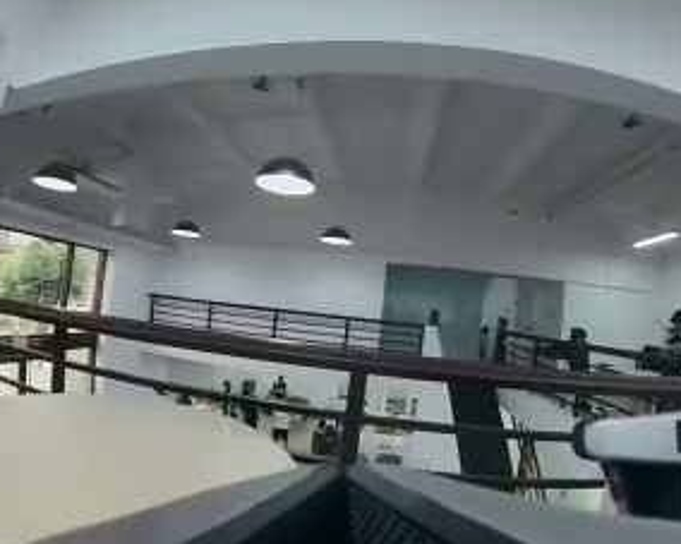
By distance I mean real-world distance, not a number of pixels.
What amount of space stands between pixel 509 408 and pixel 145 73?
6.470 meters

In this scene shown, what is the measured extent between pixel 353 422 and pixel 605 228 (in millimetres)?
7828

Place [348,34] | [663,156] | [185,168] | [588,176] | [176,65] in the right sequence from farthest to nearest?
[185,168], [588,176], [663,156], [176,65], [348,34]

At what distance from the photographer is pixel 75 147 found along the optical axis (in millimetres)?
4237

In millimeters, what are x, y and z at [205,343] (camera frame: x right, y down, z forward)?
(-490, 257, 1241)

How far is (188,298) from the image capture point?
7150 mm

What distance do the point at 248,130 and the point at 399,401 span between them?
5.653 m

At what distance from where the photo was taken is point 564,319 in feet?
21.240

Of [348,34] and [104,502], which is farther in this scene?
[348,34]

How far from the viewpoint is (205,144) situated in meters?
4.960

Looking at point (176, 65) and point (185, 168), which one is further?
point (185, 168)

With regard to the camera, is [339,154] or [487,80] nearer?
[487,80]

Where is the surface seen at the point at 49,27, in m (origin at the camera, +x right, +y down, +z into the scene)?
(-1.635, -1.411, 1.509)

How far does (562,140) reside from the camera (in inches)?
158.56

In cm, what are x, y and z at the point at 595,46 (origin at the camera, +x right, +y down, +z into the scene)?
(99.1, -89.9, 112.4)

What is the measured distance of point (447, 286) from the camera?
6861mm

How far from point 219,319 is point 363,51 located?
6.584 meters

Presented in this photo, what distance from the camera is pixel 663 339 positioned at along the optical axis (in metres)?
6.131

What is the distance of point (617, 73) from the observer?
110.5 cm

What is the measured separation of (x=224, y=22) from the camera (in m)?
1.328

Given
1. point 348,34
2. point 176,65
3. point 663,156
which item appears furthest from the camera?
point 663,156

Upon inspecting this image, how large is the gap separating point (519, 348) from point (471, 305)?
123.6 cm

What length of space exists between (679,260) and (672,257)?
7.35 inches
